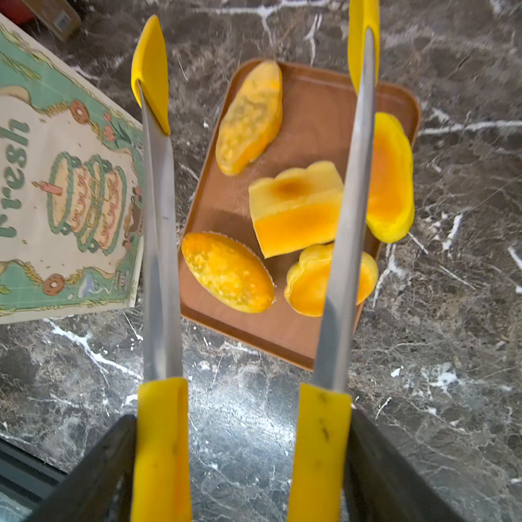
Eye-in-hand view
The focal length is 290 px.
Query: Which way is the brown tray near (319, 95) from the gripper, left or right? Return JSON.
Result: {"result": "right"}
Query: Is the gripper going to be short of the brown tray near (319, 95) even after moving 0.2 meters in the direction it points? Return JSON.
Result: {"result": true}
